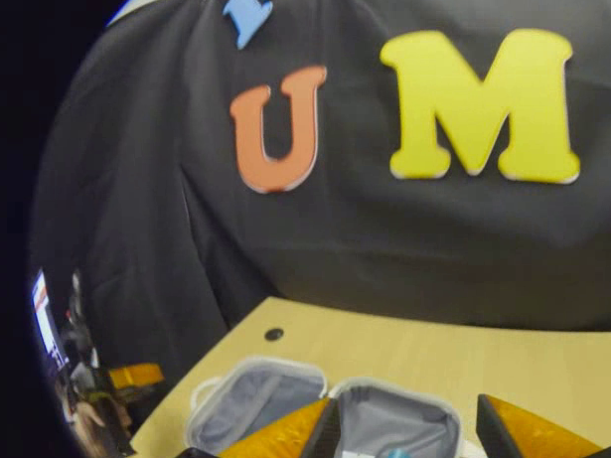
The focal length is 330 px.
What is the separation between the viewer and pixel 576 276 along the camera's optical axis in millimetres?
463

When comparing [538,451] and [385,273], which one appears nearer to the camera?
[538,451]

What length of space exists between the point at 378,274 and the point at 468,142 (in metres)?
0.360

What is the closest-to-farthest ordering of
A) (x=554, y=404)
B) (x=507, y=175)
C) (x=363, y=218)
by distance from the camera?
(x=554, y=404) → (x=507, y=175) → (x=363, y=218)

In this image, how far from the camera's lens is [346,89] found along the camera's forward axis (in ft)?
1.987

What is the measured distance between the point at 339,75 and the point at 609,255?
2.195 feet

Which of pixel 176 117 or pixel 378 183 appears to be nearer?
pixel 378 183

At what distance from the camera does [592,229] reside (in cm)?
42.4

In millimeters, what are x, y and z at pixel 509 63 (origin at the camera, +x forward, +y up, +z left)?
(438, 367, -322)

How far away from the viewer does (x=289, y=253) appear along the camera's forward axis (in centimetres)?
78.6

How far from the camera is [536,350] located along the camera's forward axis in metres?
0.444

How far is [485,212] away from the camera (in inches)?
20.88

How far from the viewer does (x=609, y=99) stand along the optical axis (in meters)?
0.343

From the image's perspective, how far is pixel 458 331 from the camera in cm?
56.9

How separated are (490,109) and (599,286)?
0.450m

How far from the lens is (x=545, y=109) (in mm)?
426

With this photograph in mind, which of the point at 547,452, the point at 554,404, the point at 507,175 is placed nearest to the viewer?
the point at 547,452

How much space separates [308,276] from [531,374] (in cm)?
54.4

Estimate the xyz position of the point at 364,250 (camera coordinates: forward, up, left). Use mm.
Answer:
(674, -50, -123)

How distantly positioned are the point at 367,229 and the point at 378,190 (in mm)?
94

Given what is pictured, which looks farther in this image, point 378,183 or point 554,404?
point 378,183

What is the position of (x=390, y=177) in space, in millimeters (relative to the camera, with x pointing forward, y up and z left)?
(611, 117, -159)

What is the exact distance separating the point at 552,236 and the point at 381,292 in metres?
0.385
